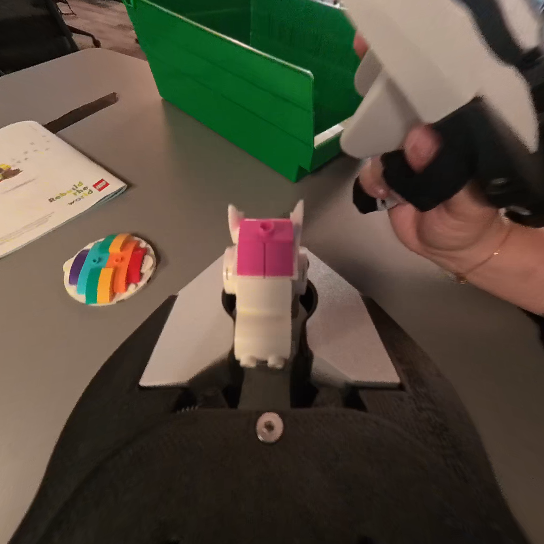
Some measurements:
what depth is the point at 4,373 at
Measure in cm.
=> 13.9cm
Can you see whether the point at 35,1 or the point at 149,122 is farther from the camera?
=> The point at 35,1
What's the z-distance of the point at 33,260 from the camera in cm?
=> 18.1cm
How far do you reckon the point at 35,1 is from the point at 33,260 in cm?
=> 201.7cm
Tell me the distance between the camera and the point at 456,377. Measure in cm.
=> 16.1cm
From the camera's point of view, which is nearer: the point at 214,36 or the point at 113,7?
=> The point at 214,36
